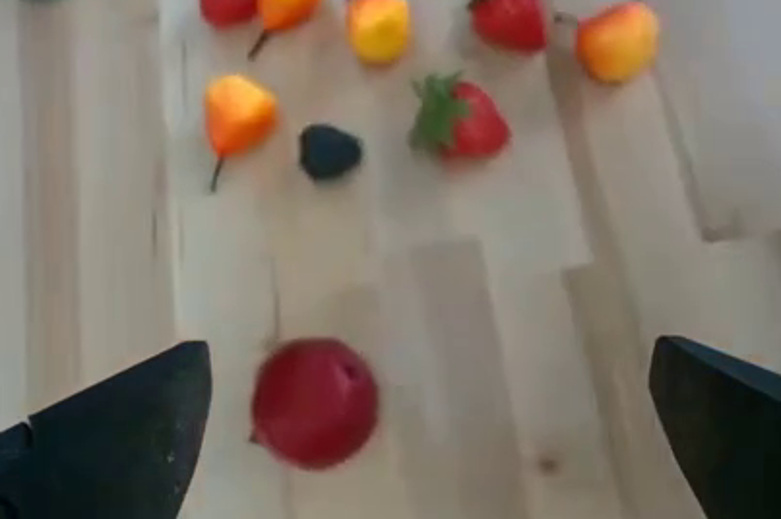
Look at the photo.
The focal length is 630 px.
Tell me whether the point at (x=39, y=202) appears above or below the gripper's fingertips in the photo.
The point at (x=39, y=202) appears above the gripper's fingertips in the photo.
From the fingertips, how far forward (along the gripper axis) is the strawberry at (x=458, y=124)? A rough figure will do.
Roughly 15 cm ahead of the tips.
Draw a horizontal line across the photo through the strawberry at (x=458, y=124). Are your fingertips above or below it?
The fingertips appear below the strawberry at (x=458, y=124) in the photo.
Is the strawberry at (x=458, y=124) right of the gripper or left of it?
Pretty sure it's right.
